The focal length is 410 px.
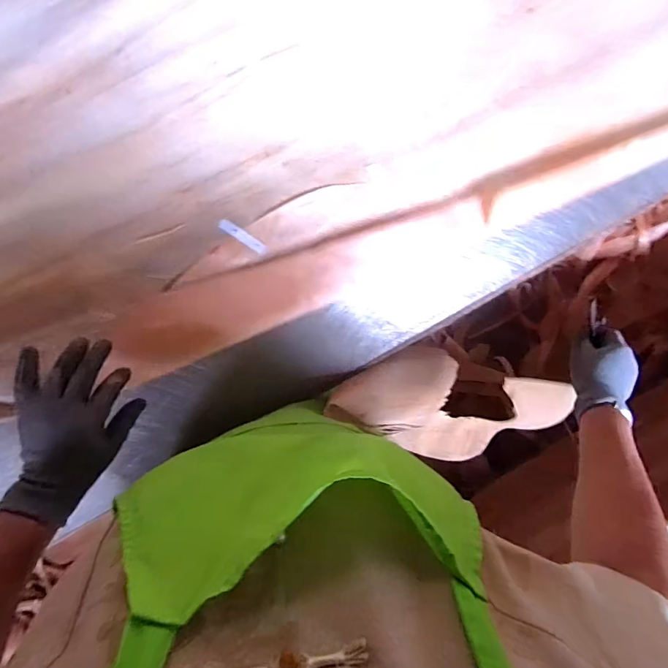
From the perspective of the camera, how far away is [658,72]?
0.583m

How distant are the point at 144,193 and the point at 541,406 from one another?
28.99 inches

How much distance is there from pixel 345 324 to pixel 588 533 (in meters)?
0.359

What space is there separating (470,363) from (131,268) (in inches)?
44.69

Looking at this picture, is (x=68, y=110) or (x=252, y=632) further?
(x=68, y=110)

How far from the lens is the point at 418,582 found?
9.26 inches

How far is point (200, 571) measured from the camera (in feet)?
0.755

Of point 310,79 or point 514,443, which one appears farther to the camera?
point 514,443

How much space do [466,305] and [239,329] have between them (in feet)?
1.074

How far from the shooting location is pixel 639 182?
61.3cm

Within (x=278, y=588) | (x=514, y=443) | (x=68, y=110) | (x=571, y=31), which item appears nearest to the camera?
(x=278, y=588)

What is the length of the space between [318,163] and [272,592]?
1.634 feet

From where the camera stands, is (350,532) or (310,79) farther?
(310,79)

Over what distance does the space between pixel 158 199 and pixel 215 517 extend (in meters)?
0.427

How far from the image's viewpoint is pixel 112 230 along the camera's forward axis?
0.526 metres

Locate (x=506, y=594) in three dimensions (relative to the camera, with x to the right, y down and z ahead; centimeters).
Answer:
(10.6, 16.0, 25.4)

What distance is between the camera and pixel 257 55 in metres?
0.569

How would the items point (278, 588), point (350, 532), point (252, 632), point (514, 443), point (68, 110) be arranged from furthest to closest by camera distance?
point (514, 443) → point (68, 110) → point (350, 532) → point (278, 588) → point (252, 632)

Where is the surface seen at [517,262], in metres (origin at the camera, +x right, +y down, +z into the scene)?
(0.270, -0.105, 0.611)

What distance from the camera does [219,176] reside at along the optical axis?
551mm

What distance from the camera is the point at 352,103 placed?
57.9cm

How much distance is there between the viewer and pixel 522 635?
0.739ft

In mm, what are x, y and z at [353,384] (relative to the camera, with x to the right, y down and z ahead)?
(27, 70, 573)
